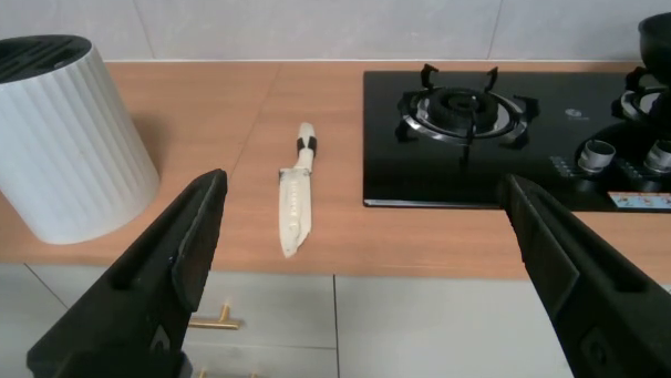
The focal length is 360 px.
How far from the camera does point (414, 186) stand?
1.593 ft

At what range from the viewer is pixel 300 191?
468 millimetres

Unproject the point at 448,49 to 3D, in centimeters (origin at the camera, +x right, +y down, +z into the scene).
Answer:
(25.4, -31.2, 80.9)

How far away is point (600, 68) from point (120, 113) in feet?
3.004

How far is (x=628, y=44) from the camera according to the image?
2.563 ft

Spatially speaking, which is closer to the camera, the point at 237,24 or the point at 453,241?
the point at 453,241

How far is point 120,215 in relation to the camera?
439 millimetres

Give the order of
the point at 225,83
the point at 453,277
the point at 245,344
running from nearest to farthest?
the point at 453,277
the point at 245,344
the point at 225,83

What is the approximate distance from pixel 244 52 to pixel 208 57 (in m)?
0.088

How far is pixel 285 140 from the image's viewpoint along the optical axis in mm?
580

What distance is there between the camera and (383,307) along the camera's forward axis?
447mm

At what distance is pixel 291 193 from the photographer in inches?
18.37

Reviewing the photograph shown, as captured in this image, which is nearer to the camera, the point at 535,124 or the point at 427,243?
the point at 427,243

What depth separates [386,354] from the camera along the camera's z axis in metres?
0.559

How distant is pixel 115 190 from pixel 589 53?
95.2cm

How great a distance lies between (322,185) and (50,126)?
0.301 meters

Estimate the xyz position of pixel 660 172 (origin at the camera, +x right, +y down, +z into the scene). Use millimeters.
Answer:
(454, -24, 499)

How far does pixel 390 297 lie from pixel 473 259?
0.105 meters

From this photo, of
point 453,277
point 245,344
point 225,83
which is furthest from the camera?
point 225,83

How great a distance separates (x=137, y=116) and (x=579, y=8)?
893mm

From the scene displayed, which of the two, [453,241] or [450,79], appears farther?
[450,79]

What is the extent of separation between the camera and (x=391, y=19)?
0.777 metres

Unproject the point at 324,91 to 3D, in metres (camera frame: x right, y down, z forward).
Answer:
(-0.020, -0.189, 0.706)
